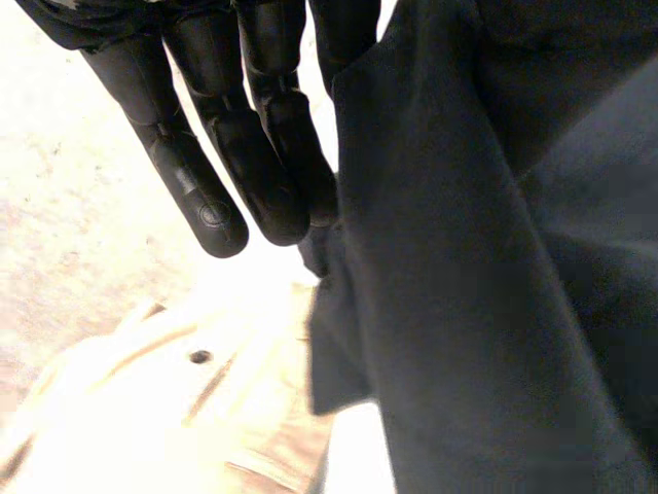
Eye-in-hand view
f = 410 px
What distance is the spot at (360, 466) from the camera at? 10.5 in, roughly.
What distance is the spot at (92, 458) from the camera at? 10.7 in, roughly.
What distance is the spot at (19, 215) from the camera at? 20.7 in, roughly.
